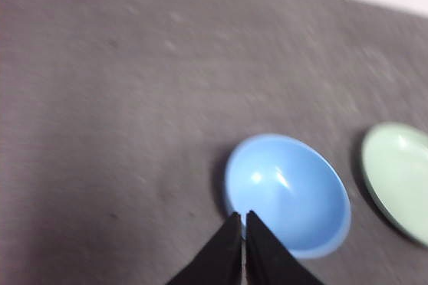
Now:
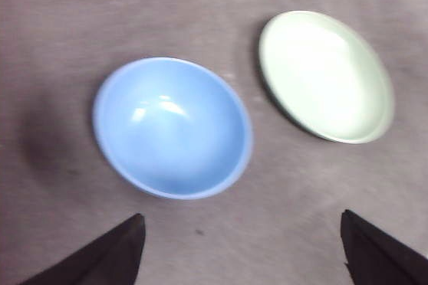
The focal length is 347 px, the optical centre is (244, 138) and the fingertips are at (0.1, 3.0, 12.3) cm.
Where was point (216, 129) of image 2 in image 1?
[318, 206]
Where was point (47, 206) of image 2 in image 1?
[167, 237]
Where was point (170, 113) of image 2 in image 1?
[280, 184]
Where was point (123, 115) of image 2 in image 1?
[245, 175]
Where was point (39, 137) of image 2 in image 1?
[173, 181]
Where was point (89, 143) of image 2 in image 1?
[209, 196]
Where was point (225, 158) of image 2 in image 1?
[322, 231]
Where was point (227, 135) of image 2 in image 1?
[327, 212]
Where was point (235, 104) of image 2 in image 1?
[339, 187]
